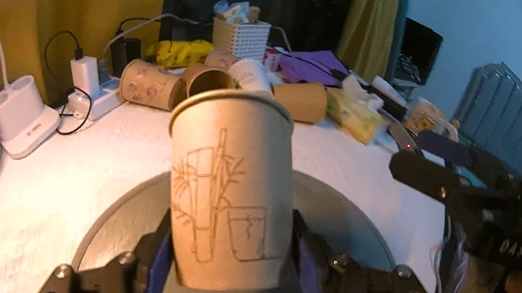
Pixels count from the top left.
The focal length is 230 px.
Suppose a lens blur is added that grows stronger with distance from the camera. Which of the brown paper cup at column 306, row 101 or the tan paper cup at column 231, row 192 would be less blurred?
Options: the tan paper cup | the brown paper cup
the tan paper cup
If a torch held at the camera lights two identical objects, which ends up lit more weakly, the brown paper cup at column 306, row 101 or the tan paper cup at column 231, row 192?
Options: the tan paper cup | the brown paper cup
the brown paper cup
